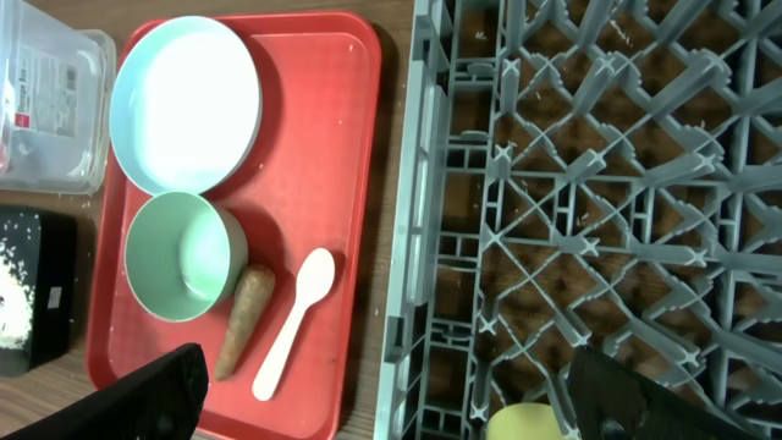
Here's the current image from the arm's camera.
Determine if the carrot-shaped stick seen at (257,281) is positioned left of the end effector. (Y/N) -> Y
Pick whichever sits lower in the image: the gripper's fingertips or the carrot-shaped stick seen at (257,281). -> the gripper's fingertips
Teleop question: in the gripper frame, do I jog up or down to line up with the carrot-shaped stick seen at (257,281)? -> down
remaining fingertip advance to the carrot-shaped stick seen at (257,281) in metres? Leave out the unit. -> 0.223
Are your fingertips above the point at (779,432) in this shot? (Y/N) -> Y
